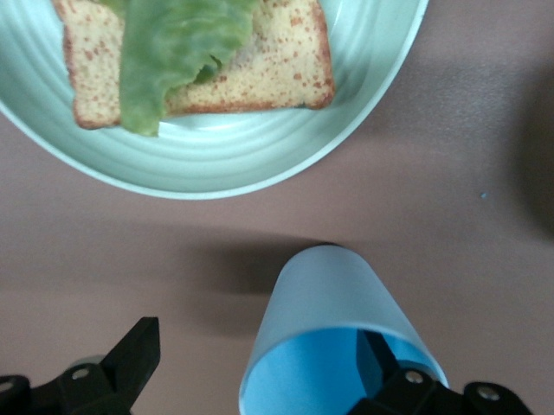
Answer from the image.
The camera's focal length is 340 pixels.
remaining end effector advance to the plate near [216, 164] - 0.8 cm.
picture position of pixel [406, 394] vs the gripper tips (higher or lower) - Lower.
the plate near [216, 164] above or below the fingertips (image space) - Above.
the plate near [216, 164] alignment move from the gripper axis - 2.1 cm left, 8.5 cm up.
